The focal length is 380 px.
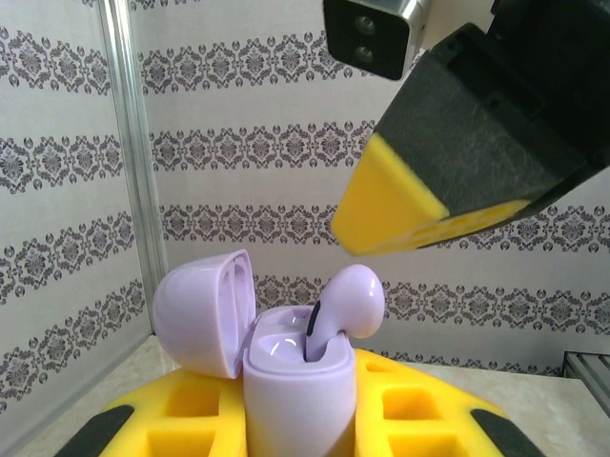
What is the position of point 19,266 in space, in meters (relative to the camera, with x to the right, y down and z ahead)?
(-0.370, 0.046, 0.491)

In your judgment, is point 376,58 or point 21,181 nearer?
point 376,58

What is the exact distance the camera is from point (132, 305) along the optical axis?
2.308 ft

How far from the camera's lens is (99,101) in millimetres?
614

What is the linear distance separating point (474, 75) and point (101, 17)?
68.5 cm

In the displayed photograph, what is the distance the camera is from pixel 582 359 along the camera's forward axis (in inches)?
22.56

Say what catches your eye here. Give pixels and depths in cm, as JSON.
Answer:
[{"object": "open lilac charging case", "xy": [295, 381], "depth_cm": 5.8}]

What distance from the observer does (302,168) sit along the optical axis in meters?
0.623

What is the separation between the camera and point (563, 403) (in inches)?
19.19

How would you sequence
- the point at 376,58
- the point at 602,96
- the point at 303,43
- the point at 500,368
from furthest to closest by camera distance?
the point at 500,368 → the point at 303,43 → the point at 376,58 → the point at 602,96

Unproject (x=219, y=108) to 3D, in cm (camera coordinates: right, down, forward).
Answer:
(-13.3, -20.8, 63.1)

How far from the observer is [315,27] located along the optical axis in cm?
56.0

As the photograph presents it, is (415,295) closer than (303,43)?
No

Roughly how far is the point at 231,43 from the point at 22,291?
0.475 metres

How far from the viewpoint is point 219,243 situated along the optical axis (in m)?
0.701

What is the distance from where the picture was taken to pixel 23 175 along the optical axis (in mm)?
494

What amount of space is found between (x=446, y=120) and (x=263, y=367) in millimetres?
94

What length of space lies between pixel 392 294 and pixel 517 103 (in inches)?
21.67
